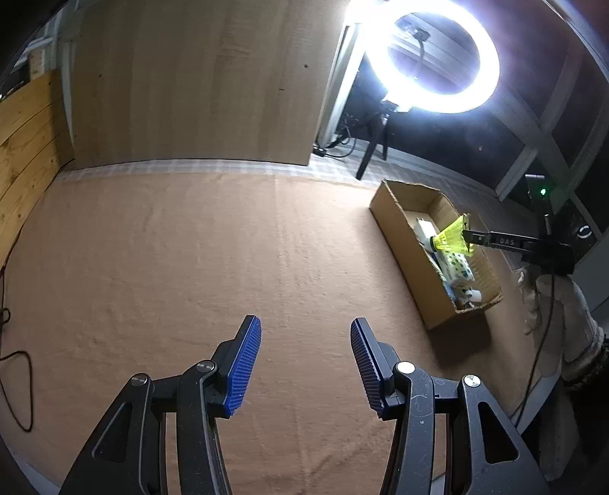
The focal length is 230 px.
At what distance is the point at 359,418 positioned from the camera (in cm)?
20.2

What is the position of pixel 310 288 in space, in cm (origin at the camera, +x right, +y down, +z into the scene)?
(0.6, 3.6, 28.7)

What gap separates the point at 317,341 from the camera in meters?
0.248

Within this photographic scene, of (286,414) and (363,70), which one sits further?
(363,70)

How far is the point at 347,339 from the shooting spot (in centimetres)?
25.8

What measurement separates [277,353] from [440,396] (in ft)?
0.629

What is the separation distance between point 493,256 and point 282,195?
0.544 metres

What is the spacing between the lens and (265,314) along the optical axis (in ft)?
0.830

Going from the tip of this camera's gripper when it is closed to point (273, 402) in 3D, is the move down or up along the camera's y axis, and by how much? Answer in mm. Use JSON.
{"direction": "down", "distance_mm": 106}

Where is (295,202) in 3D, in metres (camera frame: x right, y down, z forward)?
(-0.016, -0.094, 0.378)

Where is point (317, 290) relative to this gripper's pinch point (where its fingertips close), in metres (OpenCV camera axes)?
(0.015, 0.004, 0.158)

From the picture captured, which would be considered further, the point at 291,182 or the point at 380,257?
the point at 291,182

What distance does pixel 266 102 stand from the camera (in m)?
0.355

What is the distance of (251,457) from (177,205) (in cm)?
34.5

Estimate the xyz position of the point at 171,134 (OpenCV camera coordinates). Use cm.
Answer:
(-25.9, -24.0, 35.0)

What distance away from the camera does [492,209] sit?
672mm

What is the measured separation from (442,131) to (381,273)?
0.592 m

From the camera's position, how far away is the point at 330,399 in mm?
211

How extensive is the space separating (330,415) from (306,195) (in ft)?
1.094

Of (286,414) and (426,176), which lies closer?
(286,414)

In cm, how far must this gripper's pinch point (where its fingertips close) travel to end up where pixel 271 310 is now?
13.4

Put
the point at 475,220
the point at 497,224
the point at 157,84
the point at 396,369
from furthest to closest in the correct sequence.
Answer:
the point at 497,224 → the point at 475,220 → the point at 157,84 → the point at 396,369

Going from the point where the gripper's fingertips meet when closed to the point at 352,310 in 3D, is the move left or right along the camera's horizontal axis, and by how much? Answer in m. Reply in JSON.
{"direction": "right", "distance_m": 0.059}

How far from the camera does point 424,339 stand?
279 mm

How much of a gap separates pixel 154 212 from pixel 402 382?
367 millimetres

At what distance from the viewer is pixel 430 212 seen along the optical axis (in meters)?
0.453

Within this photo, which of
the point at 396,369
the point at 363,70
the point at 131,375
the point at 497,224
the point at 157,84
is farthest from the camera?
the point at 497,224
